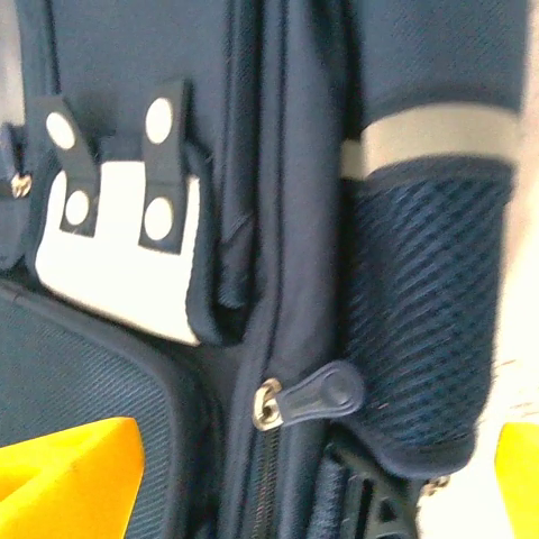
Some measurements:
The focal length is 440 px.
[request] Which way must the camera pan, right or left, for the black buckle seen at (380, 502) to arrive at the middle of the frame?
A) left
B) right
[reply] B
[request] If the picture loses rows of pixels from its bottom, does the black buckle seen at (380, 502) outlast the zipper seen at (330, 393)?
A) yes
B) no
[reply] B
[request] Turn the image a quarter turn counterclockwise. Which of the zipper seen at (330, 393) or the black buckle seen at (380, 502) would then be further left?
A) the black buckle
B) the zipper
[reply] B
